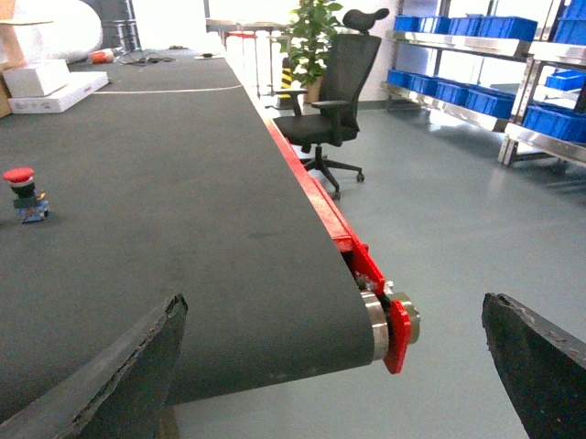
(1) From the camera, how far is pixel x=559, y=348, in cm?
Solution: About 7.6 cm from the camera.
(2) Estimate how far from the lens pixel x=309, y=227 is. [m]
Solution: It's about 0.577 m away.
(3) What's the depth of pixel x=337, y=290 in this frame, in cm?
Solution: 45.0 cm or so.
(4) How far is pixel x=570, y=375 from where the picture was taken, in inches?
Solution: It's 2.8 in away.
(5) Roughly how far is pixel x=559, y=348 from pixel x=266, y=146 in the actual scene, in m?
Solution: About 0.872 m apart.
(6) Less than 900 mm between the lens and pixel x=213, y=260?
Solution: Yep.
